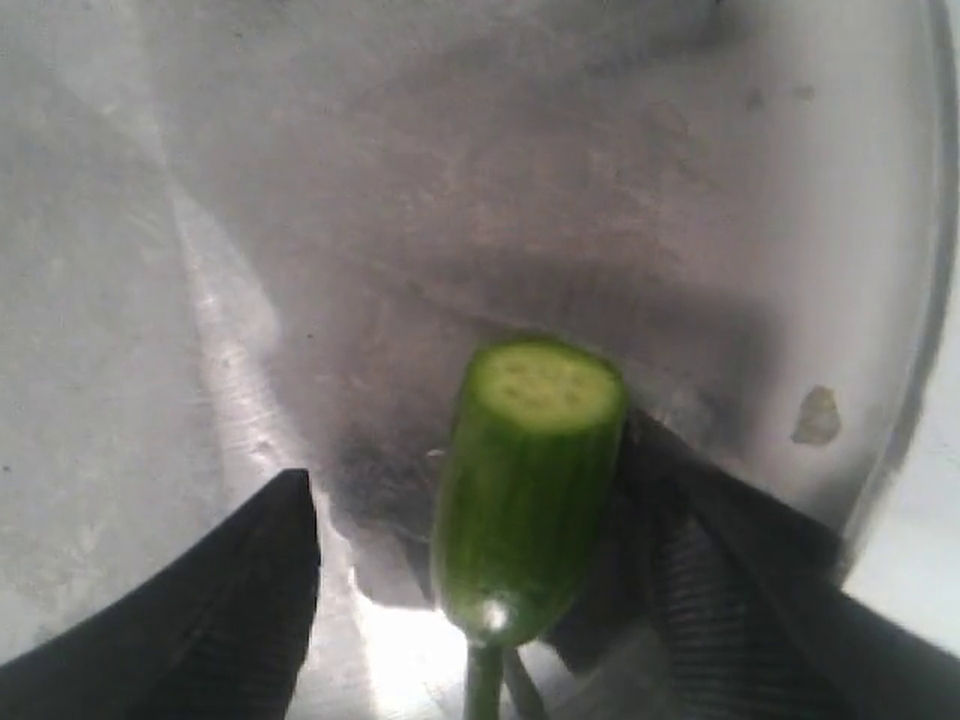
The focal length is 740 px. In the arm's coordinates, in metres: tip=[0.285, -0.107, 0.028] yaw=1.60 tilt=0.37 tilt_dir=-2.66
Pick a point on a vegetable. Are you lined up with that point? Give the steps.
Vegetable: at (528, 479)
Spot straight below the gripper: (488, 523)
Gap right in the image ≈ 0.008 m
Gap up in the image ≈ 0.012 m
Image right, in the arm's axes = (cos(yaw), sin(yaw)) = (cos(1.60), sin(1.60)) = (-0.029, 1.000)
Image up, in the arm's axes = (-sin(yaw), cos(yaw)) = (-1.000, -0.029)
Move = gap right * image right + gap up * image up = 0.008 * (-0.029, 1.000) + 0.012 * (-1.000, -0.029) = (-0.012, 0.008) m
Target = tip + move = (0.285, -0.107) + (-0.012, 0.008) = (0.273, -0.099) m
Distance to move = sqrt((-0.012)^2 + 0.008^2) = 0.014 m
Lined up (within 0.02 m)? 0.014 < 0.02, so yes
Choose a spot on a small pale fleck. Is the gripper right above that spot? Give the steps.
Small pale fleck: at (818, 416)
Spot straight below the gripper: (488, 523)
Gap right in the image ≈ 0.051 m
Gap up in the image ≈ 0.019 m
Image right, in the arm's axes = (cos(yaw), sin(yaw)) = (cos(1.60), sin(1.60)) = (-0.029, 1.000)
Image up, in the arm's axes = (-sin(yaw), cos(yaw)) = (-1.000, -0.029)
Move = gap right * image right + gap up * image up = 0.051 * (-0.029, 1.000) + 0.019 * (-1.000, -0.029) = (-0.020, 0.050) m
Target = tip + move = (0.285, -0.107) + (-0.020, 0.050) = (0.265, -0.057) m
Distance to move = sqrt((-0.020)^2 + 0.050^2) = 0.054 m
Lined up (within 0.02 m)? 0.054 >= 0.02, so no
